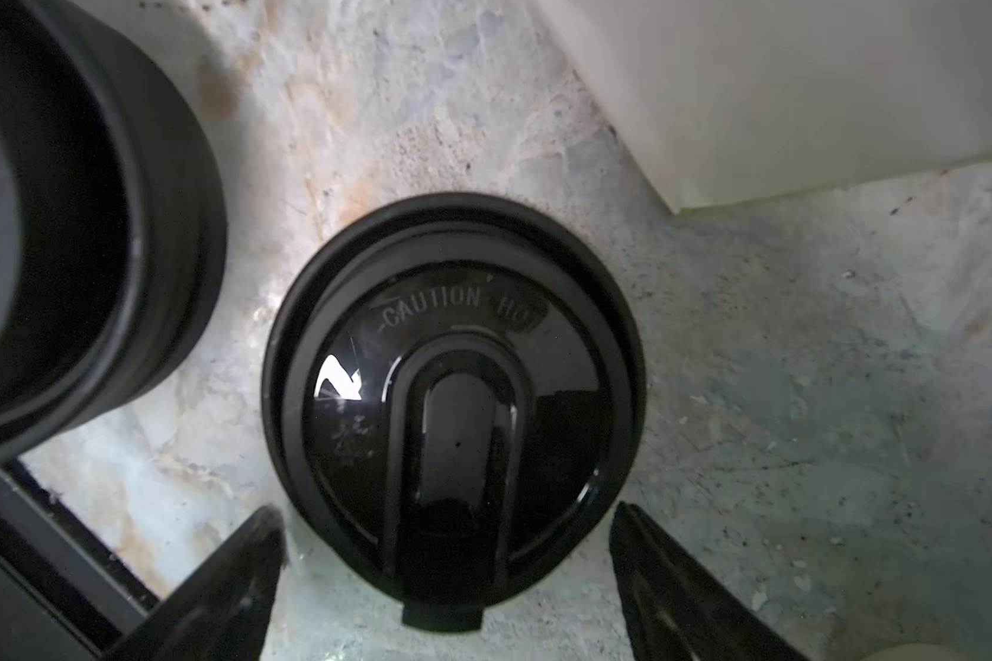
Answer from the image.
[INFO] required end effector move to reach the round black plastic lid at [451, 405]: right: 0.2 centimeters, then up: 3.2 centimeters, then forward: 0.3 centimeters
